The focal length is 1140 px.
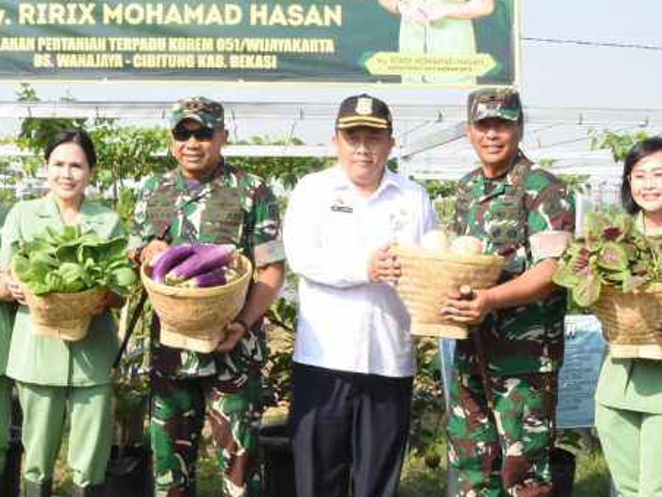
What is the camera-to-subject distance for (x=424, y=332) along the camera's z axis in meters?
3.85

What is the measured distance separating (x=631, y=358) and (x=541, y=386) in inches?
12.6

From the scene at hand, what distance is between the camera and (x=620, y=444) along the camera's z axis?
4.21 metres

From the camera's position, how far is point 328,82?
6.32 meters

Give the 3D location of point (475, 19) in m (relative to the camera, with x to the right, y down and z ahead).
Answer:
(0.79, -1.26, 6.37)

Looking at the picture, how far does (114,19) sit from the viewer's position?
621cm

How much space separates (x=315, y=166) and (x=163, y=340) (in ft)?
39.4

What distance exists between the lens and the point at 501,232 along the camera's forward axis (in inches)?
162

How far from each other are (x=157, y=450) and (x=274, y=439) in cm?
104

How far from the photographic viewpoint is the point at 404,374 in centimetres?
419

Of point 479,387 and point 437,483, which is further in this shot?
point 437,483

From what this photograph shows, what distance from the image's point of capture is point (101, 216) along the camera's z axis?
421 centimetres

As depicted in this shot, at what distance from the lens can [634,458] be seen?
421 centimetres

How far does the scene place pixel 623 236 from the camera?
377cm

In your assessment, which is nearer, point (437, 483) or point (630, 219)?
point (630, 219)

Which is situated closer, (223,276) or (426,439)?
(223,276)

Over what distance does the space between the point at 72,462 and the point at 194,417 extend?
1.69ft

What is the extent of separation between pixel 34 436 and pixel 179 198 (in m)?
1.06

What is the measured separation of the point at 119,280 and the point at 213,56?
8.43ft

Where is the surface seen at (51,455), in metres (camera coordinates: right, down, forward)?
(-1.07, 0.79, 4.29)

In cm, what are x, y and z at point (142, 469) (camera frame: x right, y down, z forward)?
(-85, 100, 512)
